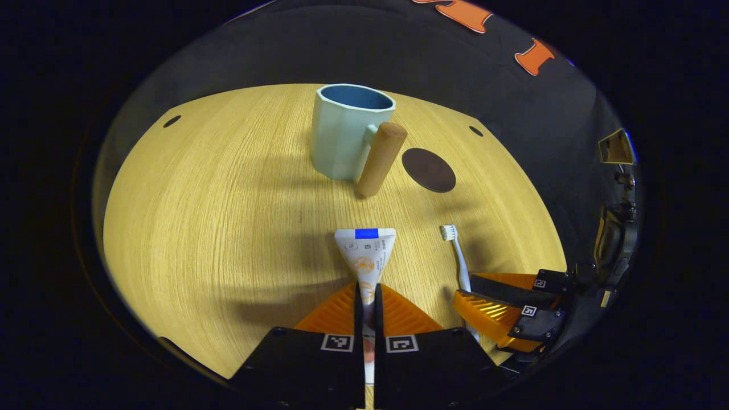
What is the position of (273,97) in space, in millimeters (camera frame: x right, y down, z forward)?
(-210, -287, 300)

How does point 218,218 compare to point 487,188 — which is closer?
point 218,218

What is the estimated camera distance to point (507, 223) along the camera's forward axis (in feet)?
0.844

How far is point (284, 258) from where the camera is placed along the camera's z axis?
0.151 meters

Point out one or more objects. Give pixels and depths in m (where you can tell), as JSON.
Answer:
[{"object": "dark round coaster", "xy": [428, 169], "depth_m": 0.263}, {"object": "white toothpaste tube", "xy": [366, 253]}, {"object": "wooden handle", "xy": [381, 159], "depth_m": 0.144}, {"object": "pale blue cup", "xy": [344, 136]}, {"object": "light wooden desk", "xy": [216, 199], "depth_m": 0.158}]

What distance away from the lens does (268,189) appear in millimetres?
184

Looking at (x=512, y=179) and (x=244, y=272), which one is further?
(x=512, y=179)

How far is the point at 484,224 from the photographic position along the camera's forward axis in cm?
24.0

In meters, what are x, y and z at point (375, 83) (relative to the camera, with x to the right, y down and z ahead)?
(0.029, -0.400, 0.399)

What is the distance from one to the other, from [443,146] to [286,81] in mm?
457

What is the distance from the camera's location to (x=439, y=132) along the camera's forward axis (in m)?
0.350

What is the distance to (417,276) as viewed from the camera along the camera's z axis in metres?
0.172

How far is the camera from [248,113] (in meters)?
0.252

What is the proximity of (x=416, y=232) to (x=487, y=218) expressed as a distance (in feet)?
0.496

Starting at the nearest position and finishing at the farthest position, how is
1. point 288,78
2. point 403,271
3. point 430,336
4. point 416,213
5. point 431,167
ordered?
point 430,336
point 403,271
point 416,213
point 431,167
point 288,78

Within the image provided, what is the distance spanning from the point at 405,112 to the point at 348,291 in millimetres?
421

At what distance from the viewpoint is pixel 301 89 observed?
33.9cm

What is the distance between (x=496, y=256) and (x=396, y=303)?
0.682 ft
